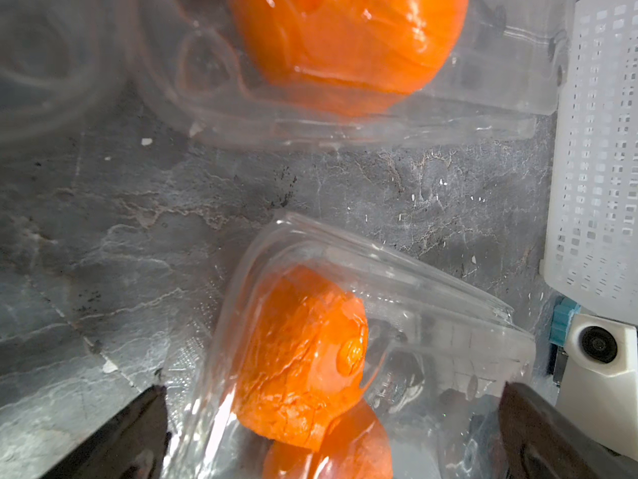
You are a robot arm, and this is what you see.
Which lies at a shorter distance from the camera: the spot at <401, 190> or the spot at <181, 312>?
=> Closer: the spot at <181, 312>
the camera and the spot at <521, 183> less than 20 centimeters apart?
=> No
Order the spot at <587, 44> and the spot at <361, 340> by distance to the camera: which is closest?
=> It's the spot at <361, 340>.
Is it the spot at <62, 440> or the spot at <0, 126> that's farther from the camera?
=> The spot at <62, 440>, it's more distant.
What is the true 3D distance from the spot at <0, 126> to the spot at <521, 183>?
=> Estimated: 34.8 centimeters.
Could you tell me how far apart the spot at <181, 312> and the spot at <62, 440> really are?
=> They're about 4.6 centimeters apart.
